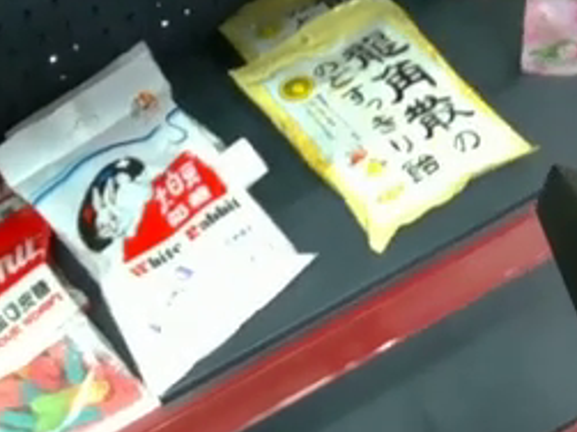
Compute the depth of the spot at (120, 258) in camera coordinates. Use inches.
Approx. 19.5 inches.
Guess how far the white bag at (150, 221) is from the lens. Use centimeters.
Approx. 50.9 centimeters.
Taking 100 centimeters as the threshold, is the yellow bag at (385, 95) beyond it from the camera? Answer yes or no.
No.
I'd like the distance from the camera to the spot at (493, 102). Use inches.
Approx. 22.9 inches.
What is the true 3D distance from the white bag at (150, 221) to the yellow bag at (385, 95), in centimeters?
Approx. 19.1 centimeters.
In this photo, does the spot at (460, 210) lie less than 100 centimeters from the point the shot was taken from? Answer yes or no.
Yes.
